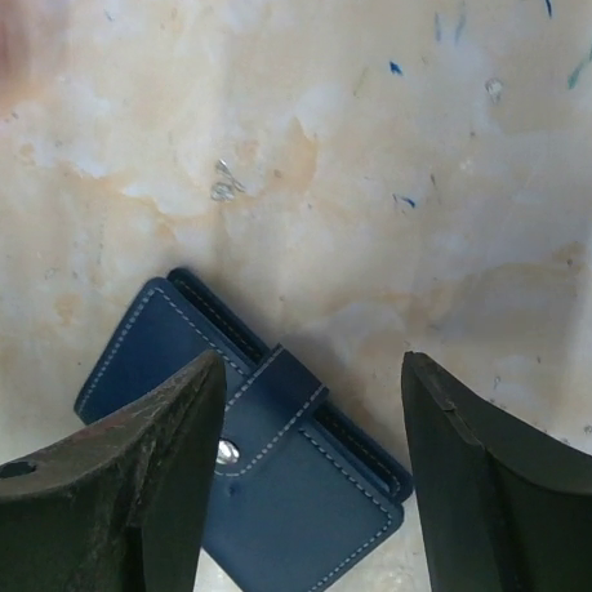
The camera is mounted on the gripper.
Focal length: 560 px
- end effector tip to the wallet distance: 4.2 centimeters
